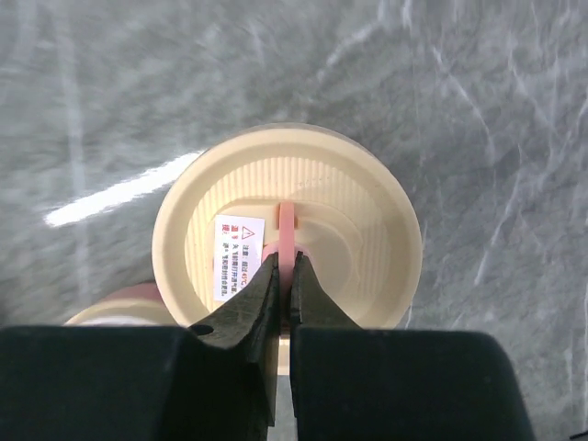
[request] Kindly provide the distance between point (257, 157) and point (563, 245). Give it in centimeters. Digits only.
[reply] 22.4
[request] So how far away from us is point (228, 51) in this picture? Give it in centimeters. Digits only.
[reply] 22.6
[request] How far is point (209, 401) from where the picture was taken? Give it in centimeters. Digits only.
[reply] 4.6
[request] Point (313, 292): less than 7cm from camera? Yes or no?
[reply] no
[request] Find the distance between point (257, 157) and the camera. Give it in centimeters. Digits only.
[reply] 14.7
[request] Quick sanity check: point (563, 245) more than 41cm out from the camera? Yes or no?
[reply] no
